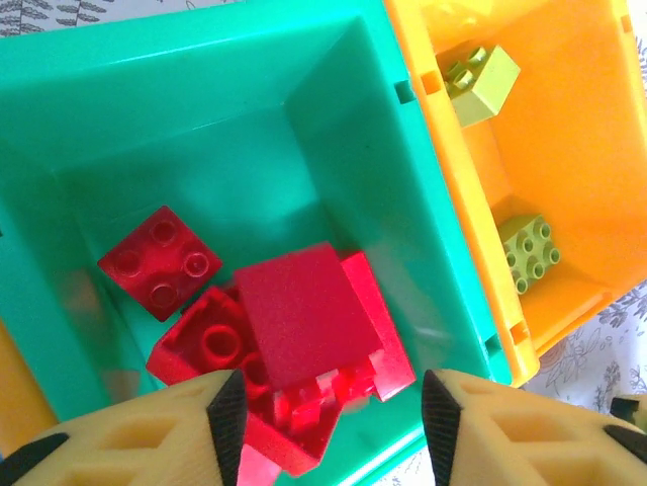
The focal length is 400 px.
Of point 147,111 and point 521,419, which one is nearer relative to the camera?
point 521,419

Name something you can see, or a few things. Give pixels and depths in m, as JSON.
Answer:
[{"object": "red legos", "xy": [293, 334], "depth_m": 0.115}]

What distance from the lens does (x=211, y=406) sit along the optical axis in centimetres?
7.2

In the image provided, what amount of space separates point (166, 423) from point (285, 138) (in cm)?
14.1

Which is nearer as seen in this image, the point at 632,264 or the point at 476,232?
the point at 476,232

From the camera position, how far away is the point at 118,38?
90 mm

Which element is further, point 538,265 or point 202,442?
point 538,265

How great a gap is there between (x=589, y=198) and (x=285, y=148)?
0.518ft

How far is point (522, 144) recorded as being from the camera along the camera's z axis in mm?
222

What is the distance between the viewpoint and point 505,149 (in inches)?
9.12

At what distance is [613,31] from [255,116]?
15.8 cm

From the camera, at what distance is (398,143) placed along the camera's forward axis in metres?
0.124

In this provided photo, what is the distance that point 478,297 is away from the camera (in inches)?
5.16

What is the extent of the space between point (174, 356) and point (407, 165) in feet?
0.307

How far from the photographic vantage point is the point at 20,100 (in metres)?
0.087

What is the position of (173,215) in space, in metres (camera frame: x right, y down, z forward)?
(-0.058, -0.011, 0.148)

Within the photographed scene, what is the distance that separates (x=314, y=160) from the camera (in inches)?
7.08

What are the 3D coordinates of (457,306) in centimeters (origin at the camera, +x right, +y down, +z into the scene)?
(4.4, 2.1, 13.3)
